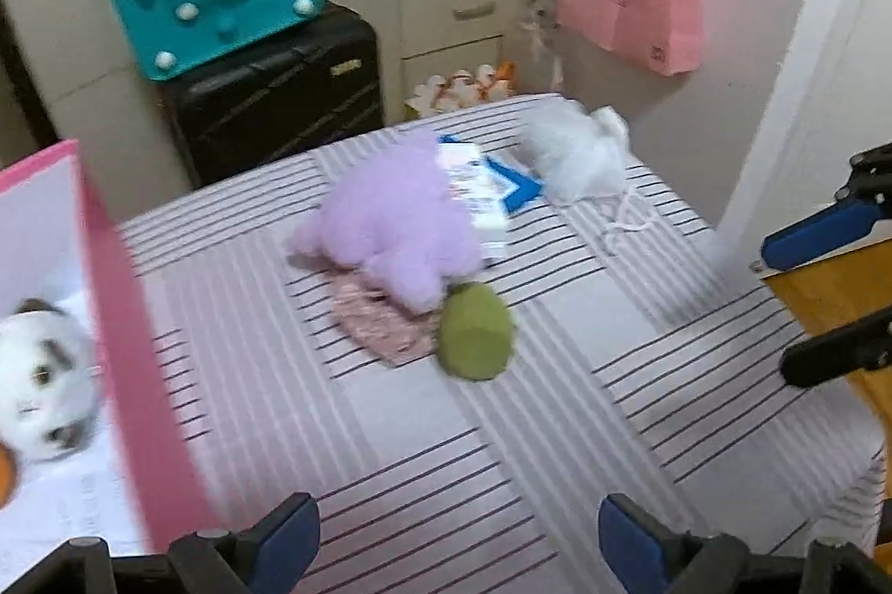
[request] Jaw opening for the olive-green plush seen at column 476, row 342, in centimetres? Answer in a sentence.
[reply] The olive-green plush seen at column 476, row 342 has a width of 3.9 cm.
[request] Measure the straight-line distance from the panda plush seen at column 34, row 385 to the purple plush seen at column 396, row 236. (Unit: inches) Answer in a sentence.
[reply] The direct distance between the panda plush seen at column 34, row 385 and the purple plush seen at column 396, row 236 works out to 7.7 in.
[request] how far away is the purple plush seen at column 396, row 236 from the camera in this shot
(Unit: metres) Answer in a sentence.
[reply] The depth of the purple plush seen at column 396, row 236 is 0.278 m.
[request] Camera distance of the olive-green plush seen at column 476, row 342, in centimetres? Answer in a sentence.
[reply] The z-distance from the camera to the olive-green plush seen at column 476, row 342 is 29.0 cm.
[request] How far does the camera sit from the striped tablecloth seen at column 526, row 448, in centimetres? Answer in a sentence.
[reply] The distance between the lens and the striped tablecloth seen at column 526, row 448 is 28.8 cm.
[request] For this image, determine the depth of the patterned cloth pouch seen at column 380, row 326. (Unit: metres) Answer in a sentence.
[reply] Measured from the camera, the patterned cloth pouch seen at column 380, row 326 is 0.299 m away.
